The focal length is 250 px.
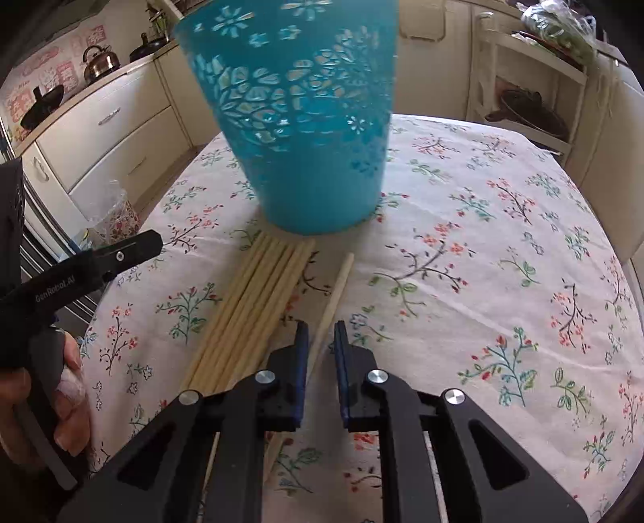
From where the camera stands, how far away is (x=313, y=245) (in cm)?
16.8

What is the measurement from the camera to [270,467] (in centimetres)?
8.9

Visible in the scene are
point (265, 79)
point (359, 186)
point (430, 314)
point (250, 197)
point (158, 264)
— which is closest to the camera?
point (265, 79)

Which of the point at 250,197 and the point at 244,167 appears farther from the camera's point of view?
the point at 250,197

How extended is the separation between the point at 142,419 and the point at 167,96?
1.542 metres

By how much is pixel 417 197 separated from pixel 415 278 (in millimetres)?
78

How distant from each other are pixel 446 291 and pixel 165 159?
149.1 cm

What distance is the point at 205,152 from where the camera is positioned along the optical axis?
0.951ft

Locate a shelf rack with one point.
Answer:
(531,100)

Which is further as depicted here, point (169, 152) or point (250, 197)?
point (169, 152)

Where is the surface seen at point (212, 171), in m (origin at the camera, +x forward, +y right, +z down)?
(0.253, -0.127, -0.115)

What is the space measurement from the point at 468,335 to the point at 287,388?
9.9 centimetres

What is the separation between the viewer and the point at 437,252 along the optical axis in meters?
0.150

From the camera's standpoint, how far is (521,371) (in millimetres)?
94

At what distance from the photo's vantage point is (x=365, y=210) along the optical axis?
0.554ft

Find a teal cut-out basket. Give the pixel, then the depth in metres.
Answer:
(306,120), 0.101 metres

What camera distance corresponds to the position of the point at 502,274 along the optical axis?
131 millimetres

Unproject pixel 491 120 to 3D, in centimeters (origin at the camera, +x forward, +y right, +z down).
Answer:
(45.3, 45.2, -39.6)

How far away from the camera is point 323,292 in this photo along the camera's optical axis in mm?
146
